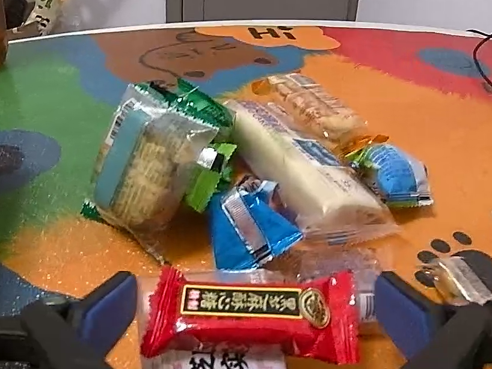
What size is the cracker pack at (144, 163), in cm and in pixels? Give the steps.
True size ≈ 6.3 cm
Edge pixels: (113, 225), (173, 108)
Apparent size = √((173 - 113)² + (225 - 108)²) = 131 px
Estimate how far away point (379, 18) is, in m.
1.745
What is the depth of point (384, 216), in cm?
22.5
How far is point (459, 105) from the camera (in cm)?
37.9
